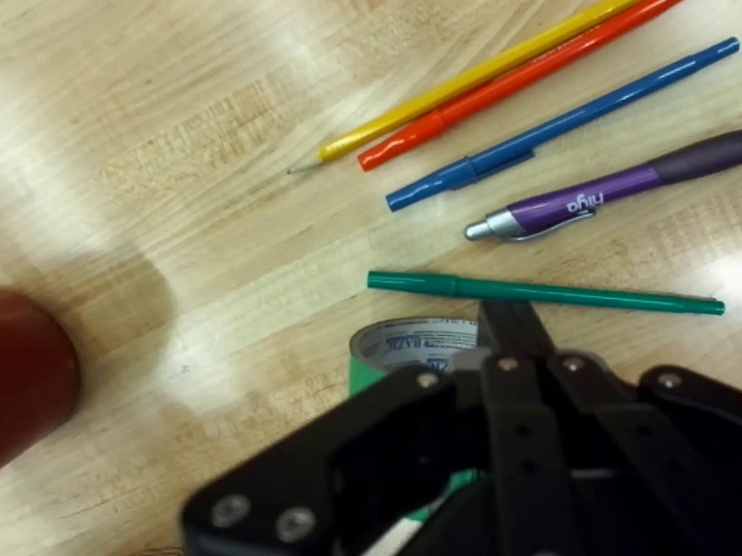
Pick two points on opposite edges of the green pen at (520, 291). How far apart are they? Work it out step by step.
True size ≈ 15.5 cm
Opposite edges: (366, 278), (724, 310)
Apparent size = √((724 - 366)² + (310 - 278)²) = 359 px
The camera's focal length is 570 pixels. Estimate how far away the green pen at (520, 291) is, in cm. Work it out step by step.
Depth = focal length × true size / apparent size = 570 × 15.5 / 359 = 24.6 cm
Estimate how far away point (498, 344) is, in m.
0.139
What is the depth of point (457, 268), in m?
0.257
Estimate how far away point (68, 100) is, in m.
0.258
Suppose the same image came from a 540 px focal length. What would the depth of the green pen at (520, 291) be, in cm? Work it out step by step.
Depth = focal length × true size / apparent size = 540 × 15.5 / 359 = 23.3 cm
